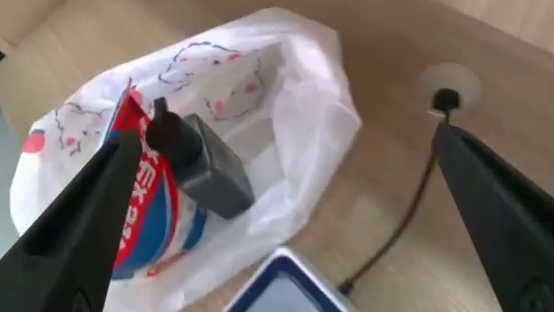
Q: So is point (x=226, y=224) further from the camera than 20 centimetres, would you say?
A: yes
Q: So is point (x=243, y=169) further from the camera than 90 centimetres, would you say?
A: no
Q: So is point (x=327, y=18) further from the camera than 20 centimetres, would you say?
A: yes
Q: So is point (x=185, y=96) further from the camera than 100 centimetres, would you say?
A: no
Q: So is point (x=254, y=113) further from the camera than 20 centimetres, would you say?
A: yes
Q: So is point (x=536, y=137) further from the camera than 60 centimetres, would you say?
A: no
